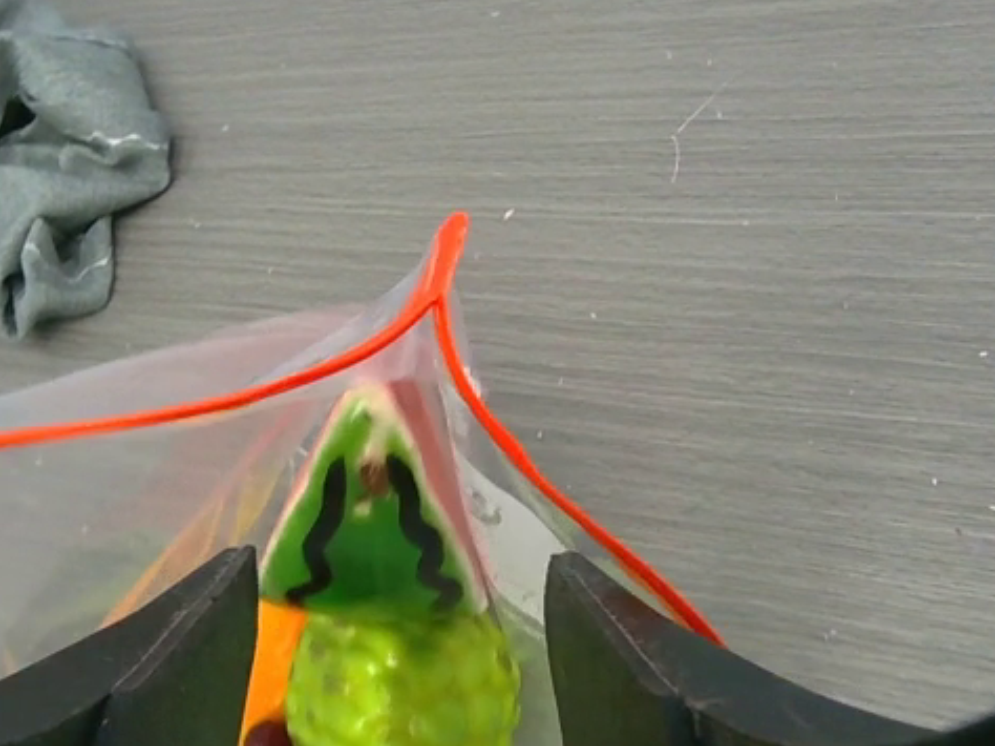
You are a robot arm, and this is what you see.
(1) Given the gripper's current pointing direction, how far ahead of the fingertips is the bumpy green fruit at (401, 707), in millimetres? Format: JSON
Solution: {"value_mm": 15}
